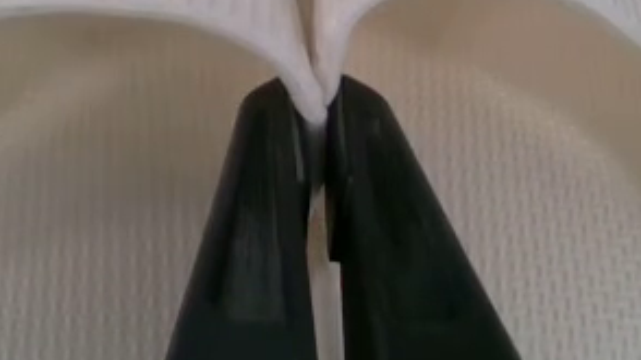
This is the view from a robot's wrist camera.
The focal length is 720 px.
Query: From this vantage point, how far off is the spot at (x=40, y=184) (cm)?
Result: 17.6
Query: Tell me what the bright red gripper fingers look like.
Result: They aren't red; they're black and tapered.
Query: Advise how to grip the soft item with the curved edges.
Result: Pinch its edges gently together.
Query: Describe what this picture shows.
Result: Two gripper fingers reach toward the pinched-together edges of a pale, soft-looking item, with a textured surface behind them.
